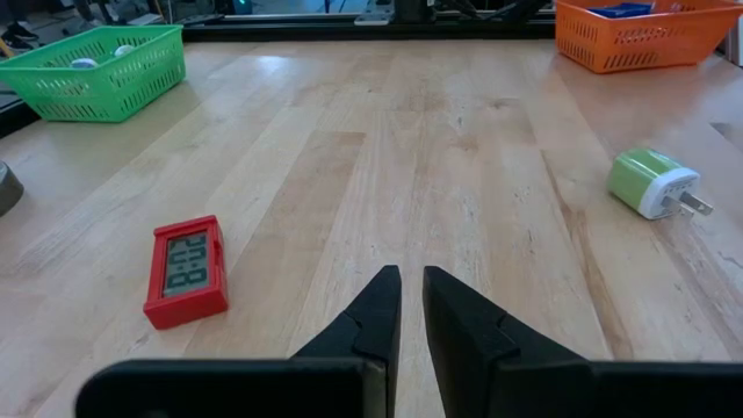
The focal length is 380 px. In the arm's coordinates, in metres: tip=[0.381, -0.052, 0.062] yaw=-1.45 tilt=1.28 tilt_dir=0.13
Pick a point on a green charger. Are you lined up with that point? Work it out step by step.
Green charger: pixel (651, 181)
Going straight down, the gripper lands at: (404, 394)
Gap right in the image ≈ 0.143 m
Gap up in the image ≈ 0.100 m
Image right, in the arm's axes = (cos(yaw), sin(yaw)) = (cos(-1.45), sin(-1.45)) = (0.121, -0.993)
Image up, in the arm's axes = (-sin(yaw), cos(yaw)) = (0.993, 0.121)
Move = gap right × image right + gap up × image up = 0.143 × (0.121, -0.993) + 0.100 × (0.993, 0.121) = (0.117, -0.130) m
Goal = tip + move = (0.381, -0.052) + (0.117, -0.130) = (0.498, -0.182) m
Length of the move = √(0.117² + (-0.130)²) = 0.175 m
Lined up (within 0.02 m)? 0.175 ≥ 0.02, so no
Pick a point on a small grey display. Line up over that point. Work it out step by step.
Small grey display: pixel (187, 267)
Going straight down, the gripper lands at: (404, 394)
Gap right in the image ≈ -0.108 m
Gap up in the image ≈ 0.060 m
Image right, in the arm's axes = (cos(yaw), sin(yaw)) = (cos(-1.45), sin(-1.45)) = (0.121, -0.993)
Image up, in the arm's axes = (-sin(yaw), cos(yaw)) = (0.993, 0.121)
Move = gap right × image right + gap up × image up = -0.108 × (0.121, -0.993) + 0.060 × (0.993, 0.121) = (0.047, 0.115) m
Goal = tip + move = (0.381, -0.052) + (0.047, 0.115) = (0.428, 0.063) m
Length of the move = √(0.047² + 0.115²) = 0.124 m
Lined up before the move (within 0.02 m)? 0.124 ≥ 0.02, so no
